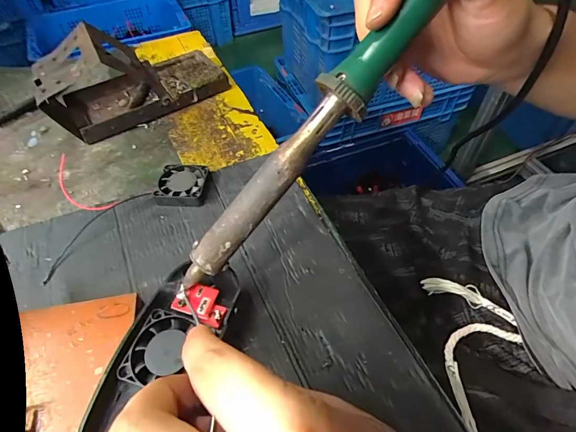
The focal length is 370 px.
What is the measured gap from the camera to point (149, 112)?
377 millimetres

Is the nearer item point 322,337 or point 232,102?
point 322,337

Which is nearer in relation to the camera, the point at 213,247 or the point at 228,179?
the point at 213,247

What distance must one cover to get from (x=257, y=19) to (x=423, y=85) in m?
1.954

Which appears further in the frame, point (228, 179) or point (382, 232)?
point (382, 232)

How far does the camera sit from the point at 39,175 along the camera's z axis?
341mm

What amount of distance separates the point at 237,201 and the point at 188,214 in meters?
0.106

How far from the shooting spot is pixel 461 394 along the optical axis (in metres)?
0.293

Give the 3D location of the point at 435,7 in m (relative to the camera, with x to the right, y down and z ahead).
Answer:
(0.077, -0.109, 0.192)

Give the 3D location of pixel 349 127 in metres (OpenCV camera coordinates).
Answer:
(0.185, -0.264, 1.104)

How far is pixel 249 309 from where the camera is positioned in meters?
0.248

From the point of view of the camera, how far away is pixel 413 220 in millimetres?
435

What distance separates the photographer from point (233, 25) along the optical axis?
6.204 feet

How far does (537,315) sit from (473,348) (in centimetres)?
6.1

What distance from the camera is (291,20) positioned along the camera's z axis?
3.506ft

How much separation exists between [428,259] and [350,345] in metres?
0.203

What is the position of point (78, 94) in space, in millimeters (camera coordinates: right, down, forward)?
(-223, -129, 392)

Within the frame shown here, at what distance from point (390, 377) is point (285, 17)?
115.5cm

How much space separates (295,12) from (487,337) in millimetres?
960

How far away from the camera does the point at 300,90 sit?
44.29 inches

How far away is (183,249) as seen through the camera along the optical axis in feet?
0.911

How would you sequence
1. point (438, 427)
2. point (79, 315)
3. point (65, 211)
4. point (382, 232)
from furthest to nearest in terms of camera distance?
point (382, 232) > point (65, 211) > point (79, 315) > point (438, 427)

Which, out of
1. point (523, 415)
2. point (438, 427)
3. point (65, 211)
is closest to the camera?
point (438, 427)
